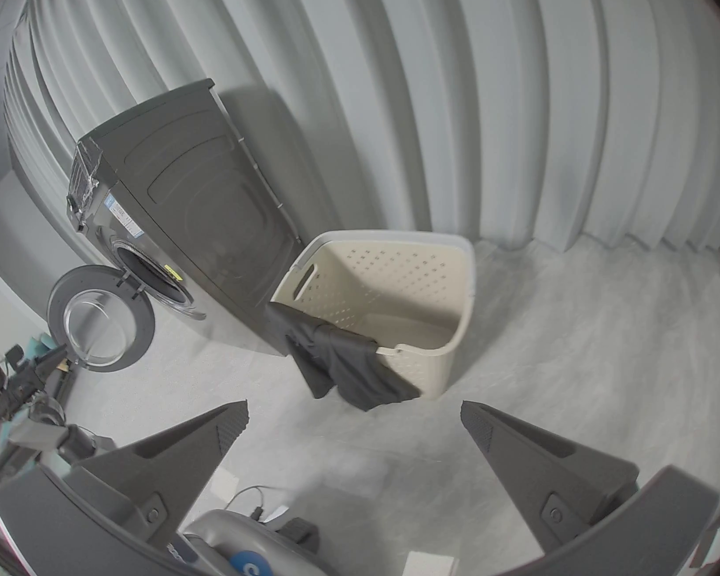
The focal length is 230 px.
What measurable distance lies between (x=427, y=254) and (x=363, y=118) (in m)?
0.445

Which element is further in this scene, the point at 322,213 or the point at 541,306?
the point at 322,213

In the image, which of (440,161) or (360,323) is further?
(360,323)

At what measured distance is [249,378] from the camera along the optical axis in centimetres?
77.6

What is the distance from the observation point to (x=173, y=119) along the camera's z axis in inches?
14.03

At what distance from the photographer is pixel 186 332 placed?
1.084 metres

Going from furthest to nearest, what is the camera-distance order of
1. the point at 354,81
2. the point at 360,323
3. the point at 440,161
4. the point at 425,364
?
1. the point at 360,323
2. the point at 440,161
3. the point at 354,81
4. the point at 425,364

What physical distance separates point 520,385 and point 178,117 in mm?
1085

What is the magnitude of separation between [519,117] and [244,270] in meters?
0.852

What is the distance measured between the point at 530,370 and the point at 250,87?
3.819 ft

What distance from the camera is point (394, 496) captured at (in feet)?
1.404

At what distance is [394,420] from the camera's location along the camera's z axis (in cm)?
55.3

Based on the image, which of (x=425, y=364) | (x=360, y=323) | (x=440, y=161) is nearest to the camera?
(x=425, y=364)

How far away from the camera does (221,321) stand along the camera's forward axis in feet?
2.088

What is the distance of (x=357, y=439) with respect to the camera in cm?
54.6

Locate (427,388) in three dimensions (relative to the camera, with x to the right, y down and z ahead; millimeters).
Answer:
(151, 223, 474)

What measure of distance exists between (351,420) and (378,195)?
0.734 meters

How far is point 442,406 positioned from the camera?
53.8cm

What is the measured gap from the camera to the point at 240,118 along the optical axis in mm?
565

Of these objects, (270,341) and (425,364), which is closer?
(425,364)

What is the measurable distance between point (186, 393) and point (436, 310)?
1089 millimetres

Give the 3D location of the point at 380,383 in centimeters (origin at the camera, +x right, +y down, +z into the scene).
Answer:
(4.4, 19.7, 45.0)

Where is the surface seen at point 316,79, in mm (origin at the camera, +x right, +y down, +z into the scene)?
(-117, -596, 504)
